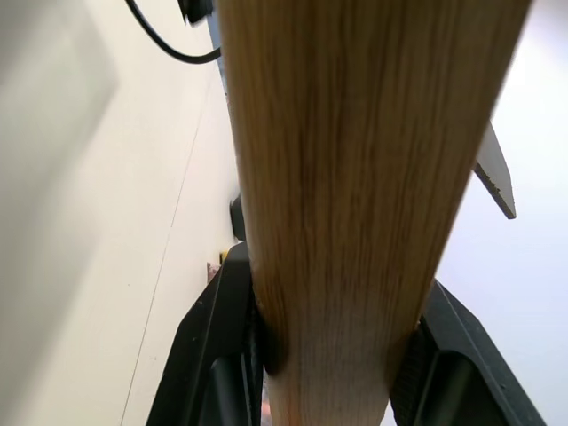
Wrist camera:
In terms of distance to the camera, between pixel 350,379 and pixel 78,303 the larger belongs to pixel 78,303.
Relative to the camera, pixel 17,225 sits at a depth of 6.5 in.
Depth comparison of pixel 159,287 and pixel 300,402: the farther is pixel 159,287.
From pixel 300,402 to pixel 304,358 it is 0.7 in.
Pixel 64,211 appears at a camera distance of 7.9 in.
